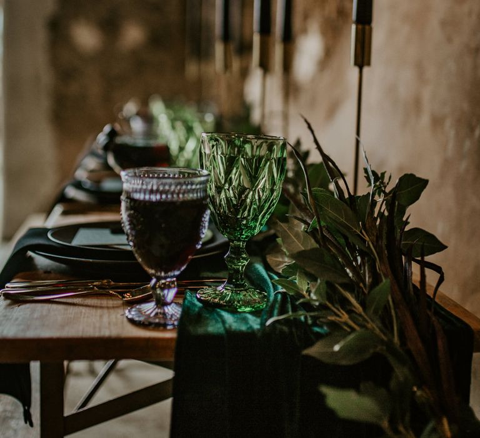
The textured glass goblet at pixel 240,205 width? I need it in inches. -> 2.7in
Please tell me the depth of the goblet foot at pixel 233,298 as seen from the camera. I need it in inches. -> 38.3in
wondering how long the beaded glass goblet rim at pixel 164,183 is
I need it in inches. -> 3.3in
